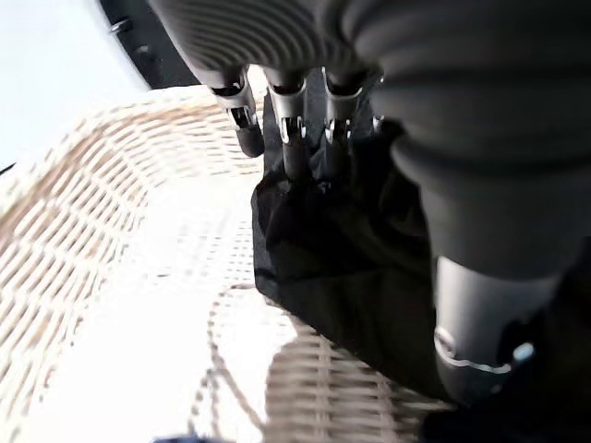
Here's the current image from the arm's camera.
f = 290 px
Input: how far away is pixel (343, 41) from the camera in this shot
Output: approximately 6.4 centimeters
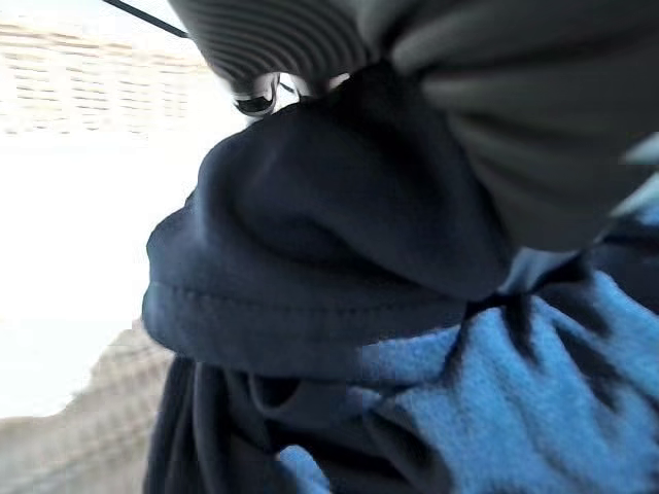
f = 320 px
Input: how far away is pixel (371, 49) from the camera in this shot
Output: approximately 6.5 centimeters
